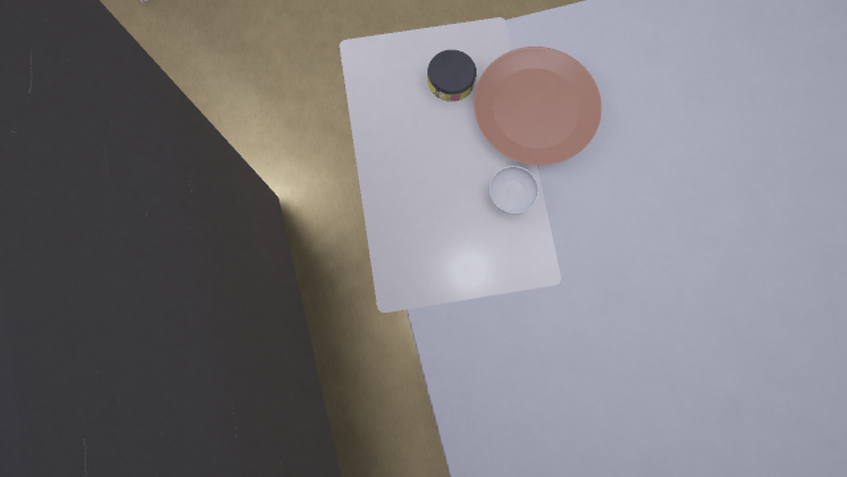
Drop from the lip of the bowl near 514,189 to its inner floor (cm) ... 1.9
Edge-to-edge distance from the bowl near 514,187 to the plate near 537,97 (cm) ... 1.0
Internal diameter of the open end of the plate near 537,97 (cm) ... 21.9
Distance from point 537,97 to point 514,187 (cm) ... 17.2
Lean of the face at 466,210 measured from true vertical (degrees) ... 90
